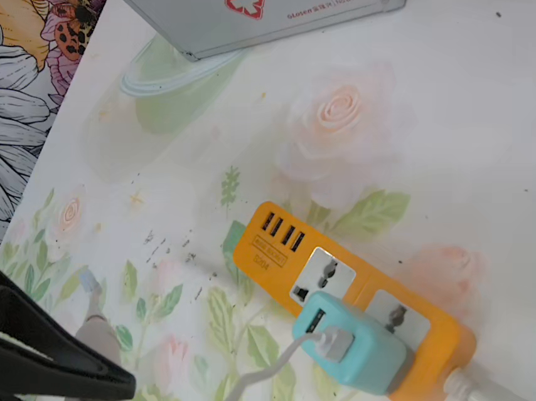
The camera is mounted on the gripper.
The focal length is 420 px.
Prompt: If a sonar at the camera pinged, whose echo would come back first, the teal adapter at (360, 354) or the orange power strip at (289, 257)?
Response: The teal adapter.

Prompt: If the two objects were slid sideways until they lined up along the camera's line of sight, which would block the other from view, the orange power strip at (289, 257) or the teal adapter at (360, 354)?
Response: The teal adapter.

